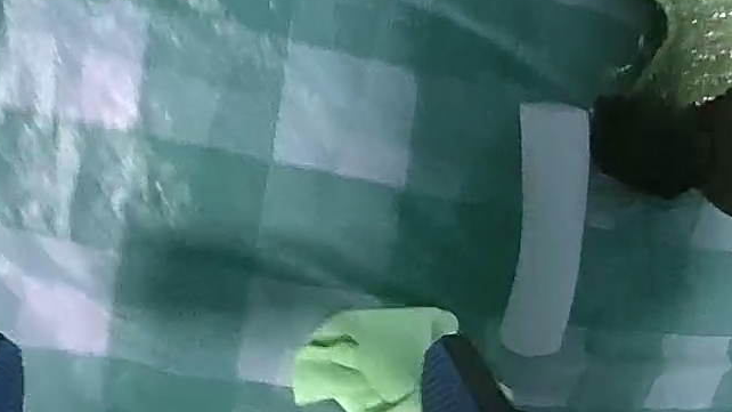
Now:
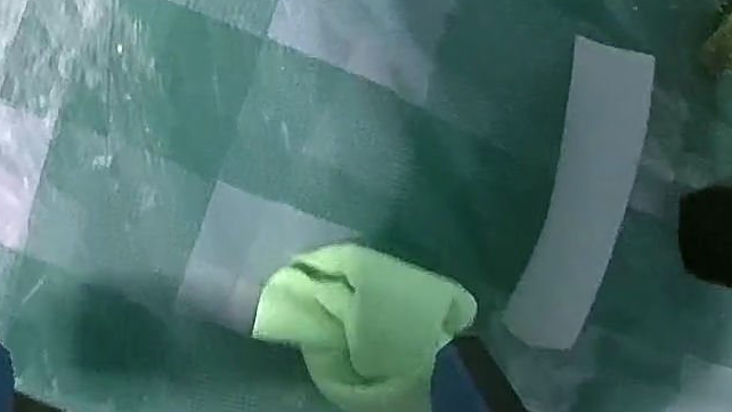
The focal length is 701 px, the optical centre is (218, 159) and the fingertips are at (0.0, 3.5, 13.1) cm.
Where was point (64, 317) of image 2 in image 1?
[149, 401]
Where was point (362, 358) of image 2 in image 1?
[383, 389]
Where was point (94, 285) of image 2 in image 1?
[170, 373]
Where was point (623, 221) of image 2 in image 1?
[583, 242]
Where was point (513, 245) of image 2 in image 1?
[497, 276]
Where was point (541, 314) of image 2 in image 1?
[528, 327]
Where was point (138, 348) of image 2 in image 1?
out of view
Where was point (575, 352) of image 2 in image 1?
[562, 352]
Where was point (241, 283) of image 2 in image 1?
[286, 352]
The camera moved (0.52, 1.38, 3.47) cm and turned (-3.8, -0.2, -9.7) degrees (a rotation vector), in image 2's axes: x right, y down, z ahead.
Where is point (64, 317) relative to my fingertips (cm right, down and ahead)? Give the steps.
In image 1: (149, 401)
Lens distortion: small
Without the rotation = (149, 401) rotated by (3.8, 0.2, 9.7) degrees = (118, 336)
Parallax in x = 118 − 64 = 54 px
Pixels from centre = 118 − 218 = -100 px
Depth = (focal length × move right − pixels from centre × move ahead) ÷ parallax = (701 × 0.52 − (-100) × 3.47) ÷ 54 = (364.52 − (-347)) ÷ 54 = 711.52 ÷ 54 = 13.2 cm
Right of the camera ≈ -3.0 cm
Down from the camera ≈ 3.1 cm
From the fingertips = (right, down, depth) − fingertips = (-3.0, 3.1, 13.2) − (0.0, 3.5, 13.1) = (-3.0, -0.4, 0.1) cm
Between the fingers? maybe
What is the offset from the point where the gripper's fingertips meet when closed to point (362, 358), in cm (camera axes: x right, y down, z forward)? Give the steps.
In image 1: (383, 389)
Lens distortion: too large to triangulate
Depth by eye ≈ 13.4 cm
Right of the camera ≈ 2.9 cm
Down from the camera ≈ 4.0 cm
From the fingertips = (right, down, depth) − fingertips = (2.9, 4.0, 13.4) − (0.0, 3.5, 13.1) = (2.9, 0.5, 0.3) cm
Between the fingers? maybe
